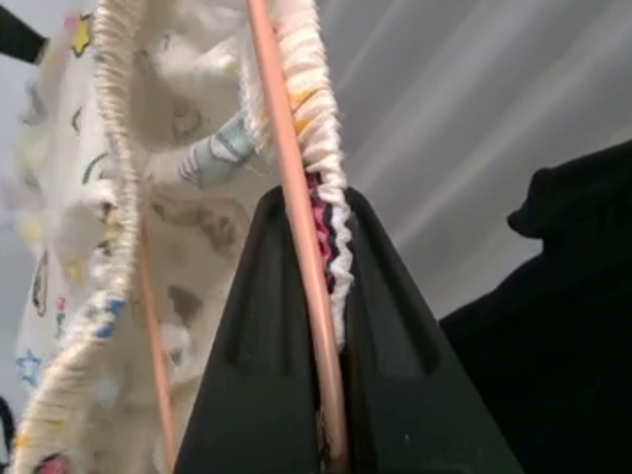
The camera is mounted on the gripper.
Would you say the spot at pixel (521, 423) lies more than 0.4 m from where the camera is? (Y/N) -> Y.
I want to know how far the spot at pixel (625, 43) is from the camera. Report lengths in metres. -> 1.040 m.
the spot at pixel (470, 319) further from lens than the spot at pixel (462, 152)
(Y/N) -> N.
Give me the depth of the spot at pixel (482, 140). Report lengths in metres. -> 1.304 m.
